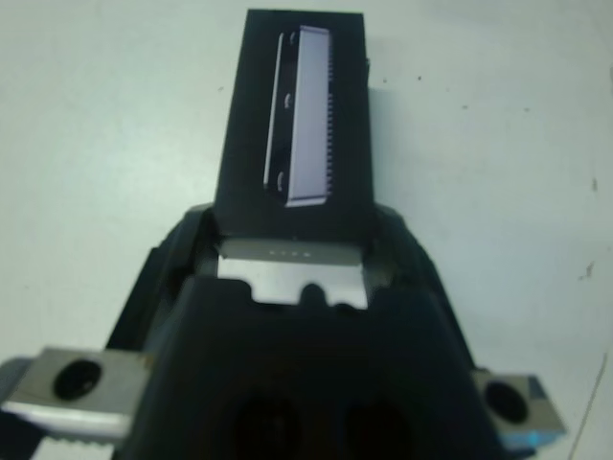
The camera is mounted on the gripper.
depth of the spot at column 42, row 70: 18.0 centimetres
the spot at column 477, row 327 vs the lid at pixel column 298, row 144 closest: The lid at pixel column 298, row 144
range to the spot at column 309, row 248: 9.4 centimetres
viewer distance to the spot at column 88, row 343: 16.8 centimetres
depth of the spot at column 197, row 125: 17.5 centimetres
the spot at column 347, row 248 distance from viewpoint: 9.2 centimetres
